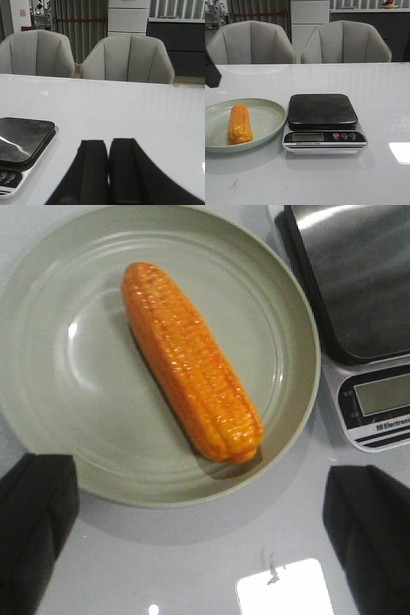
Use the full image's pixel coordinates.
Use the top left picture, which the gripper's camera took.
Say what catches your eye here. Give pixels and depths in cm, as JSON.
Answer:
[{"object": "scale", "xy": [8, 139], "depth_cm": 41.1}]

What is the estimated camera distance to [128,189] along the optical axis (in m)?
0.08

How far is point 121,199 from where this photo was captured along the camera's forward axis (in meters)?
0.07

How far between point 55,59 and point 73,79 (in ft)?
1.13

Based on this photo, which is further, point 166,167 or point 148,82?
point 148,82

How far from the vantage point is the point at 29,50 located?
48.46 inches

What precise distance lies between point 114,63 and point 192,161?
32.56 inches

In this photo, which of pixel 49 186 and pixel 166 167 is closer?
pixel 49 186

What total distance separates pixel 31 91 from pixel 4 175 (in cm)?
46.1

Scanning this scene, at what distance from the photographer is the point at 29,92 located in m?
0.76

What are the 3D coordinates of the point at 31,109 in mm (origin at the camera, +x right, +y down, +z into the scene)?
(-212, 22, 627)

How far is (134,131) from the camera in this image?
52.9 centimetres

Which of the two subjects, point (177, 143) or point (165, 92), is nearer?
point (177, 143)

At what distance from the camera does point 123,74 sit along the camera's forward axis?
119.5cm

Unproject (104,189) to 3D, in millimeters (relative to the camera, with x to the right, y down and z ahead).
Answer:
(1, 31, 77)

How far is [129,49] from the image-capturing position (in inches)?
46.50

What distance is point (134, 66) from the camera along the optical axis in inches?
45.96

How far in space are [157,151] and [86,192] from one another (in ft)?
1.34
